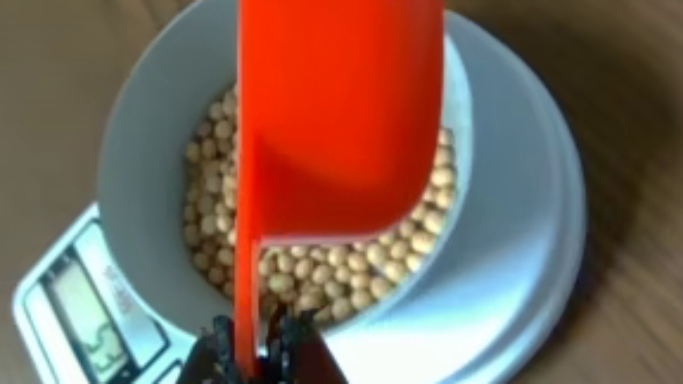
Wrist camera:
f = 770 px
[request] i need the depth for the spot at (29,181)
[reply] Roughly 36.3 centimeters.
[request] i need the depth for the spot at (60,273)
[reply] Roughly 32.0 centimeters.
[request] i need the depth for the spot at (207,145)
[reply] Roughly 26.8 centimeters.
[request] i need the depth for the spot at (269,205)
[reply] Roughly 9.9 centimeters.
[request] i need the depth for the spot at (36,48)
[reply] Roughly 38.7 centimeters.
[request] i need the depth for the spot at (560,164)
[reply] Roughly 24.5 centimeters.
